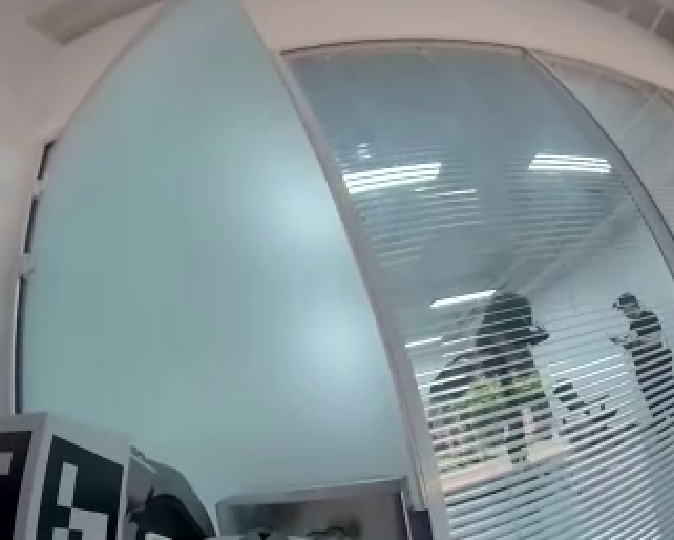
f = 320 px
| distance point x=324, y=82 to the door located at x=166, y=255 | 0.765 m |
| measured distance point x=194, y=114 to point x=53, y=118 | 0.681 m |
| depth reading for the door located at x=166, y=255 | 0.695 m |
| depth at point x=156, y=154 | 0.879 m |
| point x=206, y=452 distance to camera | 0.484 m |
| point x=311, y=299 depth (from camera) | 0.654 m |
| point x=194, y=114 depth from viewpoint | 0.972 m |
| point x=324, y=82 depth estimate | 1.057 m |
